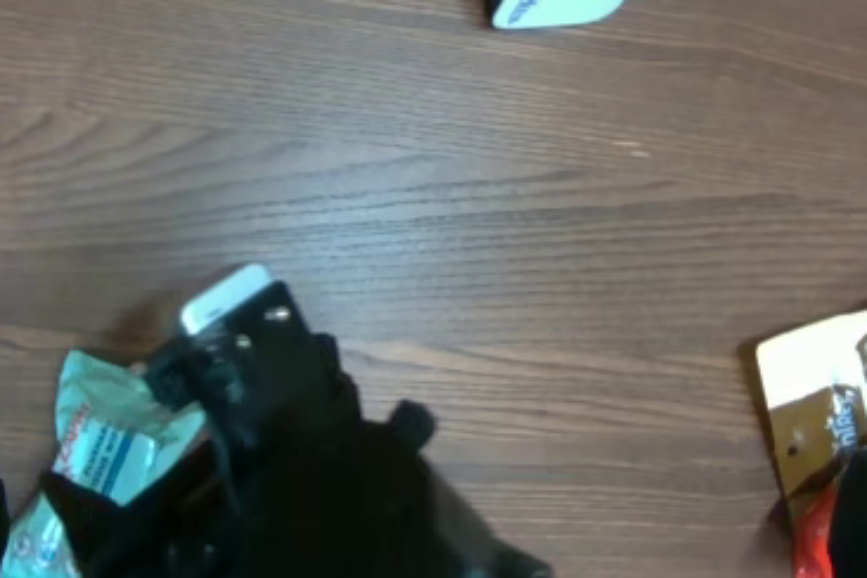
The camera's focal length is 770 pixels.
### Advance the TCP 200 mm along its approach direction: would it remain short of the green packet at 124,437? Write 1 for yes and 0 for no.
1

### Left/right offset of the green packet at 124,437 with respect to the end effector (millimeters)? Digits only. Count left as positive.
+148

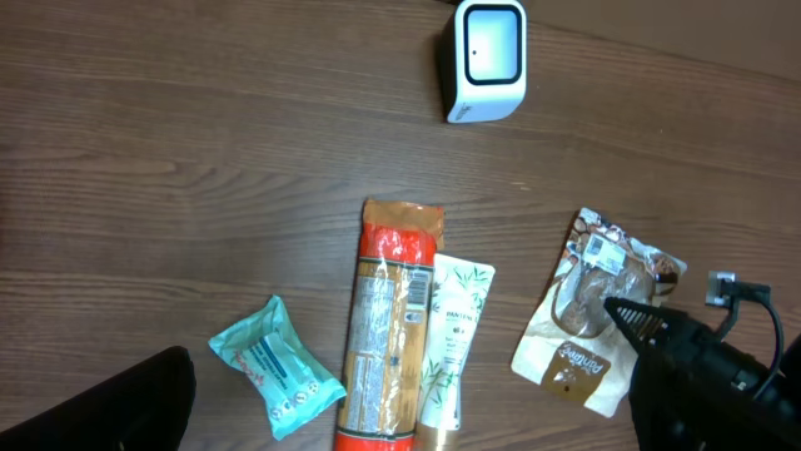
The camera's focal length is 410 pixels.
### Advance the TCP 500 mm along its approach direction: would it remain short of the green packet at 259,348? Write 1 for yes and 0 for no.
0

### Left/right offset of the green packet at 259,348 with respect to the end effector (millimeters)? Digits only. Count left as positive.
+142

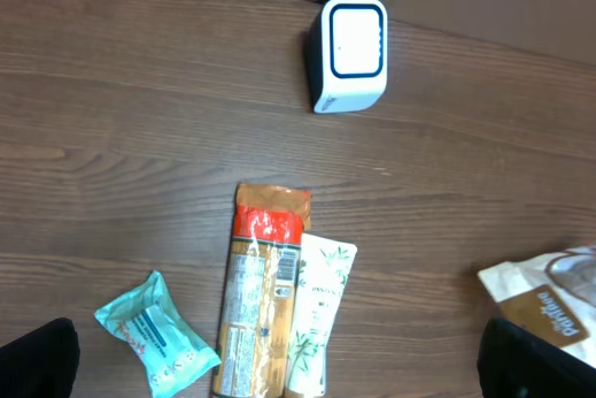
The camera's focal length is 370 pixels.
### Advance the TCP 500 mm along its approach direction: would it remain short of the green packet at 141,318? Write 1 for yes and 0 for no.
0

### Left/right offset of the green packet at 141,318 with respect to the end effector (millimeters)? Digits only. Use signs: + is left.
+139

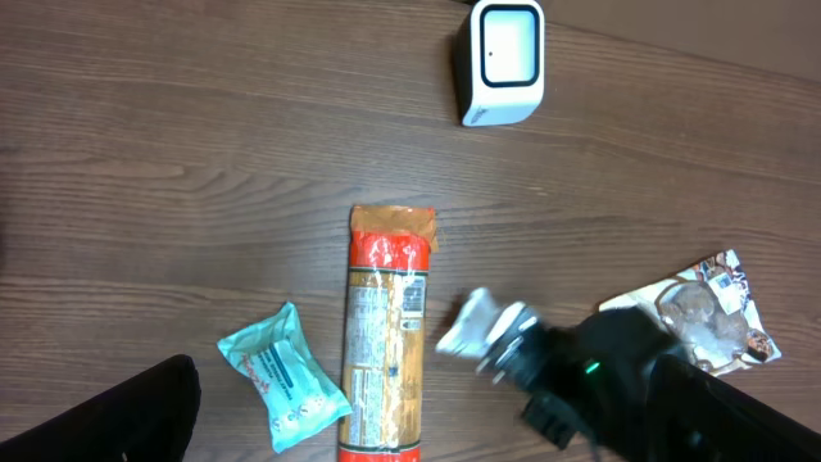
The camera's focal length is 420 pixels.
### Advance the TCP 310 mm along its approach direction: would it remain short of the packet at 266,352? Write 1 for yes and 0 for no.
0

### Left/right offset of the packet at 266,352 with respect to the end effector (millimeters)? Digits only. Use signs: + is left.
+142

